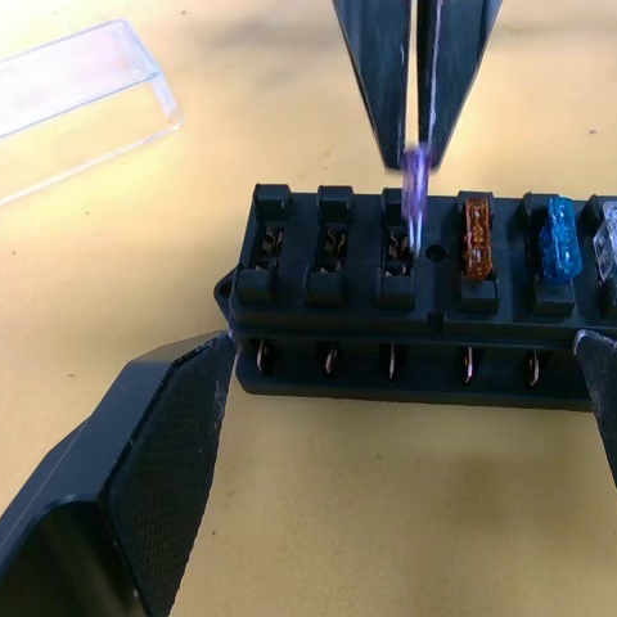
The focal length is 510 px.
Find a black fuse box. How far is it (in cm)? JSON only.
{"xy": [328, 302], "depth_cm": 10.9}
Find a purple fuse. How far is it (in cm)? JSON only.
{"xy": [417, 166], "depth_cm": 9.3}
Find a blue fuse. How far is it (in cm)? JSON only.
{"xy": [557, 238], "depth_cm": 10.9}
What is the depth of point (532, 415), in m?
0.12
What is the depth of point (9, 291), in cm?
14.5
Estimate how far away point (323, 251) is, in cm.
12.0
